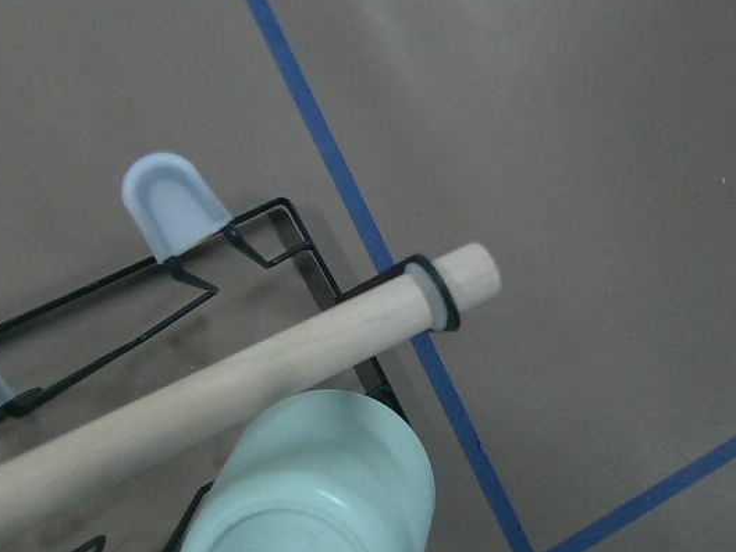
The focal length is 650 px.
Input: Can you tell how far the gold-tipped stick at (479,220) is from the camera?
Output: The camera can't see the gold-tipped stick from here.
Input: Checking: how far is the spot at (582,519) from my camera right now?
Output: 0.332 m
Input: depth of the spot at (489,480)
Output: 0.326 m
